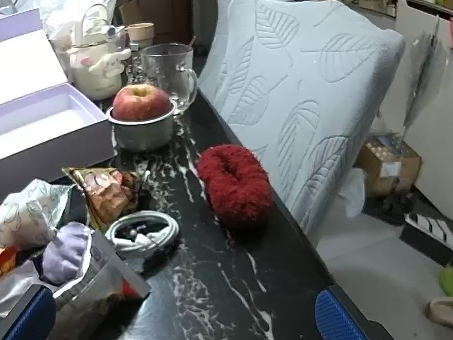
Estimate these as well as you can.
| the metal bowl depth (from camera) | 39.8 centimeters. |
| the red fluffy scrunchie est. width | 6.5 centimeters. |
